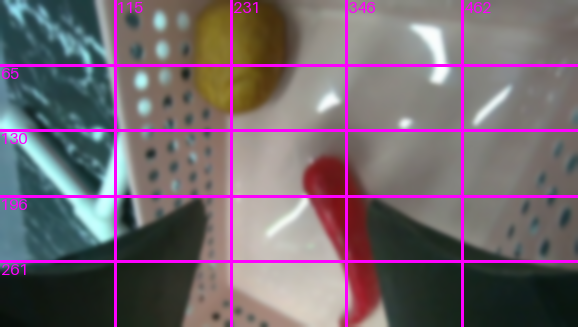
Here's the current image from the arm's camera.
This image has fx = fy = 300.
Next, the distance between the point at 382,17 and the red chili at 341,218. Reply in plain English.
The distance is about 4.4 inches.

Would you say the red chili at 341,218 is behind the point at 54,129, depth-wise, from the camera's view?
No

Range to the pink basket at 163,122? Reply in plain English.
About 7.1 inches.

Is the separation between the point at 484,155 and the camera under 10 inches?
Yes

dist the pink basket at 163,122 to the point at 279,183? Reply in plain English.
It's about 3.7 inches.

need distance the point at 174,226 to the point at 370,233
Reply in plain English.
About 3.5 inches apart.

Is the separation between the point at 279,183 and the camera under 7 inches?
No

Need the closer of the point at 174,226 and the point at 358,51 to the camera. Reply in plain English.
The nearer one is the point at 174,226.

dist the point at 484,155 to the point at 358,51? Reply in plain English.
My estimate is 3.4 inches.

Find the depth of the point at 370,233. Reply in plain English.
Roughly 5.6 inches.

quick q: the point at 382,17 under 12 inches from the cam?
Yes

